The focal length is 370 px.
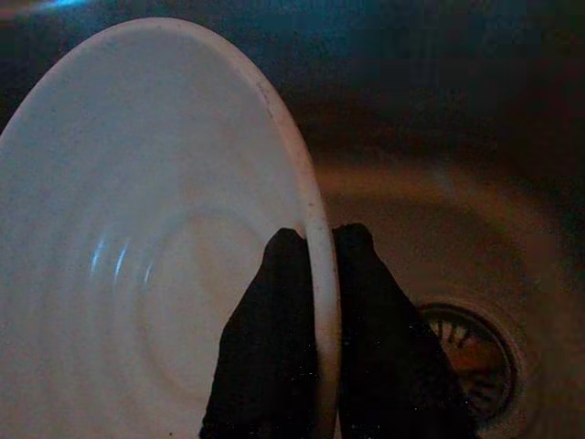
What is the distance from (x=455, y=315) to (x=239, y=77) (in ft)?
0.817

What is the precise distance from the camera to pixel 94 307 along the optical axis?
0.505 ft

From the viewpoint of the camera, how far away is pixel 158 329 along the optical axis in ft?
0.471

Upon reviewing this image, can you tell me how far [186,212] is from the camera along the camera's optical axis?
0.142 m

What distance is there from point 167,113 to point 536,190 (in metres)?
0.266

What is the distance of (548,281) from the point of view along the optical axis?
0.868 ft

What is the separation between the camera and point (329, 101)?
302mm

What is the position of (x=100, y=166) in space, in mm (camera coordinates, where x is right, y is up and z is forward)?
(-77, 20, 148)

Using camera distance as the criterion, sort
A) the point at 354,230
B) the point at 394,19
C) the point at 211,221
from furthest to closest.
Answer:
1. the point at 394,19
2. the point at 211,221
3. the point at 354,230

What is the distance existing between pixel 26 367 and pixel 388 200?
0.852 ft

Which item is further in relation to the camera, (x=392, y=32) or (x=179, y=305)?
(x=392, y=32)

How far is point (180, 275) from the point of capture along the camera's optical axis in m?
0.142

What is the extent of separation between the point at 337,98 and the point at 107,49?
212 mm

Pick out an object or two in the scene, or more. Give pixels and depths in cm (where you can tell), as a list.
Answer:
- white plate [145,239]: 15.1 cm
- drain [471,352]

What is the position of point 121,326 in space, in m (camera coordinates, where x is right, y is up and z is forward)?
(-0.070, -0.045, 0.151)

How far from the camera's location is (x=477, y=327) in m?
0.266

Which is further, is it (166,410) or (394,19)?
(394,19)

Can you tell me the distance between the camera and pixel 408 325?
6.2 cm
